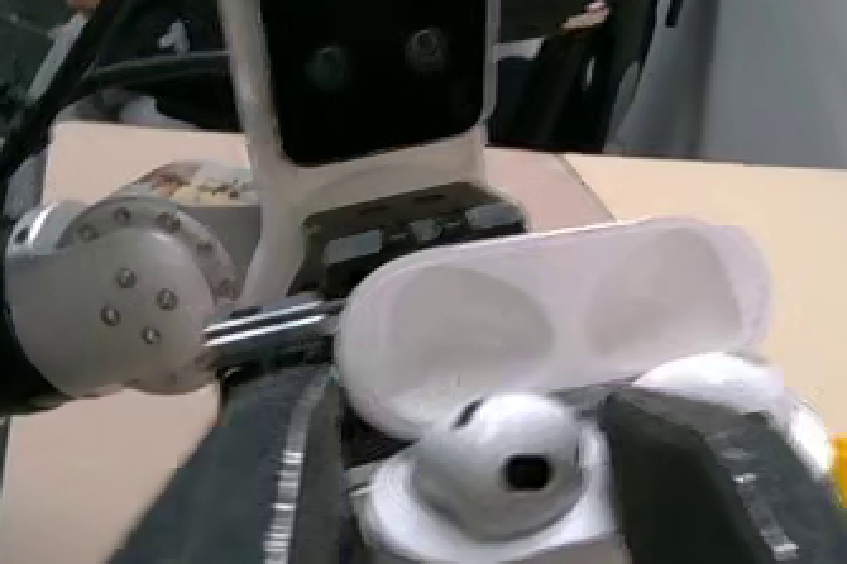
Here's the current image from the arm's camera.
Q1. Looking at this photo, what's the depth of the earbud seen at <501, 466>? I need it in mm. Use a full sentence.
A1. From the viewpoint of this photo, the earbud seen at <501, 466> is 102 mm away.

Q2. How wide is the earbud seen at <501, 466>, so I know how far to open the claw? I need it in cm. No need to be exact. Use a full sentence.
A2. A grasp on the earbud seen at <501, 466> requires a jaw opening of about 2 cm.

